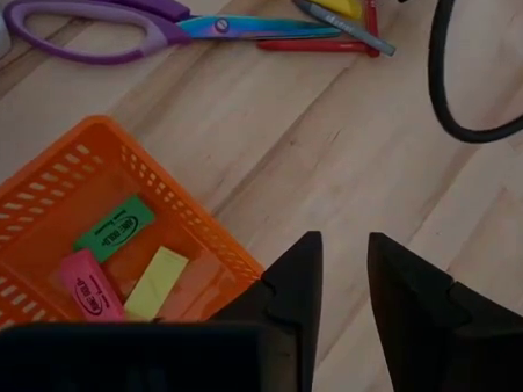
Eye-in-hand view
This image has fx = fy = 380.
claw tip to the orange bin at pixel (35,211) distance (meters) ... 0.196
